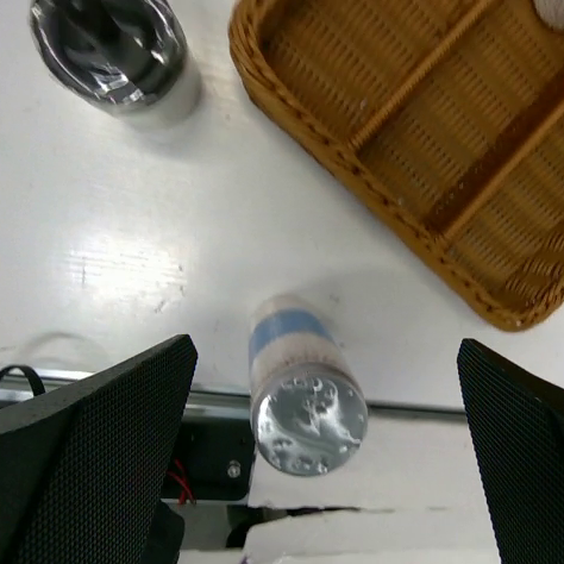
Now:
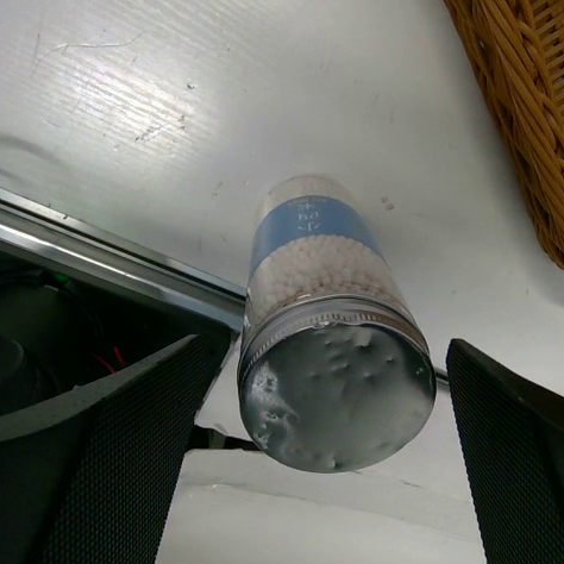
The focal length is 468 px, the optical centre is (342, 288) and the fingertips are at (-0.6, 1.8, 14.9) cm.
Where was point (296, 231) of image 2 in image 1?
[270, 336]
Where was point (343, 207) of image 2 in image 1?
[299, 313]
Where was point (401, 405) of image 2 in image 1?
[349, 420]
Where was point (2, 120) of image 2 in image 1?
[69, 327]
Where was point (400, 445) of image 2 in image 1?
[358, 445]
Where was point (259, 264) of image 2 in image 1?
[252, 363]
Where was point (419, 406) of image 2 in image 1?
[360, 418]
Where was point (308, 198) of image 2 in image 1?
[275, 312]
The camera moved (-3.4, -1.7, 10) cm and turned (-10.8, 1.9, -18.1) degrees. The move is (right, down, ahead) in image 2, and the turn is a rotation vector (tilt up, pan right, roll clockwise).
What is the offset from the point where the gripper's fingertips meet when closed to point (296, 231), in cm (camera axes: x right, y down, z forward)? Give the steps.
In image 1: (270, 336)
Lens distortion: small
With the camera's turn undone = (270, 336) rotated by (10.8, -1.9, 18.1) degrees = (256, 222)
Parallax in x = 256 - 296 = -40 px
Pixels from centre = 256 - 342 = -86 px
Depth = (focal length · move right - pixels from centre · move ahead) / parallax = (468 · (-3.4) - (-86) · 10) / (-40) = (-1591.2 - (-860)) / (-40) = -731.2 / (-40) = 18.3 cm
Right of the camera = (x - centre x) · depth / focal length = (296 - 342) · 18.3 / 468 = -1.8 cm
Down from the camera = (y - centre y) · depth / focal length = (231 - 288) · 18.3 / 468 = -2.2 cm
Offset = (right, down, depth) - fingertips = (-1.8, -2.2, 18.3) - (-0.6, 1.8, 14.9) = (-1.2, -4.0, 3.4) cm
Is that point where the fingertips would close? no
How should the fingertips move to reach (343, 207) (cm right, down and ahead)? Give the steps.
In image 1: (299, 313)
Lens distortion: small
With the camera's turn undone = (299, 313) rotated by (10.8, -1.9, 18.1) degrees = (291, 208)
Parallax in x = 291 - 343 = -52 px
Pixels from centre = 291 - 342 = -51 px
Depth = (focal length · move right - pixels from centre · move ahead) / parallax = (468 · (-3.4) - (-51) · 10) / (-52) = (-1591.2 - (-510)) / (-52) = -1081.2 / (-52) = 20.8 cm
Right of the camera = (x - centre x) · depth / focal length = (343 - 342) · 20.8 / 468 = 0.0 cm
Down from the camera = (y - centre y) · depth / focal length = (207 - 288) · 20.8 / 468 = -3.6 cm
Offset = (right, down, depth) - fingertips = (0.0, -3.6, 20.8) - (-0.6, 1.8, 14.9) = (0.6, -5.4, 5.9) cm
Is that point where the fingertips would close? no
